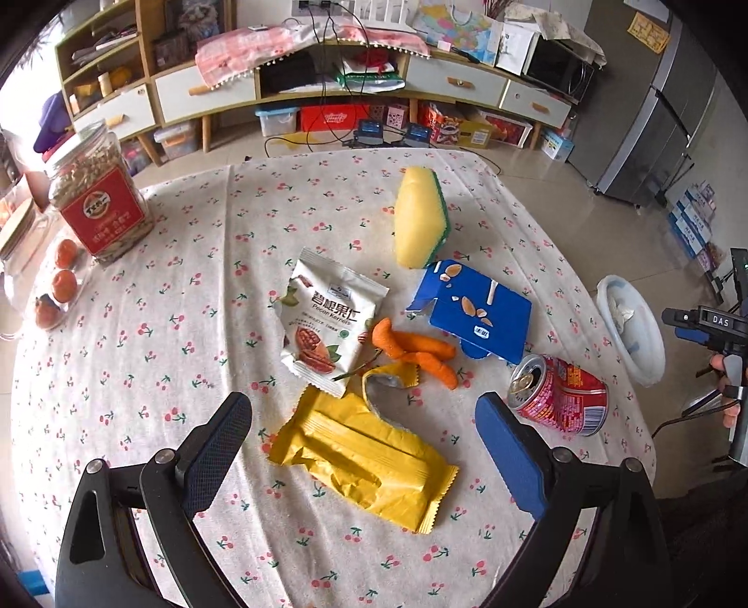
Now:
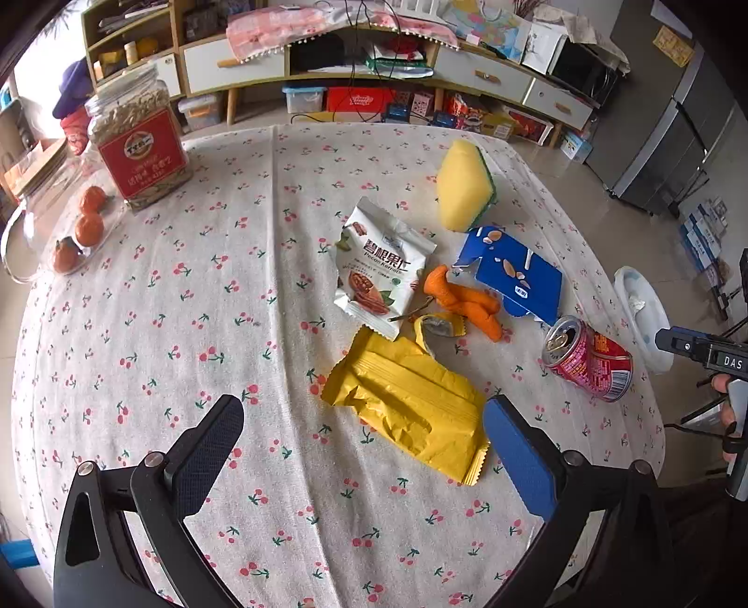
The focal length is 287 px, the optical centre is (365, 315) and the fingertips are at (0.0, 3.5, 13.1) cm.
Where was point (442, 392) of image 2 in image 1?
[388, 450]
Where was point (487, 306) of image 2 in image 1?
[441, 354]
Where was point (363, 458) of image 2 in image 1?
[316, 510]
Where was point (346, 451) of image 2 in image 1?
[300, 503]
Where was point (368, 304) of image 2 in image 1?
[313, 362]
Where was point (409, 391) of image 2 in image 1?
[354, 450]
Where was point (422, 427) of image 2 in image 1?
[371, 483]
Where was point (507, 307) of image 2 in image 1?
[466, 350]
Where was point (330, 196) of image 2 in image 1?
[282, 242]
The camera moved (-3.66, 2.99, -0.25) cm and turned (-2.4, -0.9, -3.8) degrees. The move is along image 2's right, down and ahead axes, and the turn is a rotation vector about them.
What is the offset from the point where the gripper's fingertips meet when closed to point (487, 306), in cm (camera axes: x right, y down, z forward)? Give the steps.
Match in image 1: (441, 354)
Lens distortion: too large to triangulate
Depth by eye ≈ 20.5 cm
Right of the camera ≈ 9.4 cm
Down from the camera ≈ -0.7 cm
From the fingertips = (right, down, depth) − fingertips = (9.4, -0.7, 20.5) − (0.0, 3.5, 13.1) = (9.4, -4.2, 7.4) cm
If I closed now, would that point be between the fingertips? no
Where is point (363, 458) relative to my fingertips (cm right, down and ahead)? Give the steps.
Match in image 1: (316, 510)
Lens distortion: too large to triangulate
Depth by eye ≈ 16.2 cm
Right of the camera ≈ -0.1 cm
Down from the camera ≈ 8.8 cm
From the fingertips = (right, down, depth) − fingertips = (-0.1, 8.8, 16.2) − (0.0, 3.5, 13.1) = (-0.1, 5.3, 3.1) cm
If I closed now, would that point be between the fingertips? no
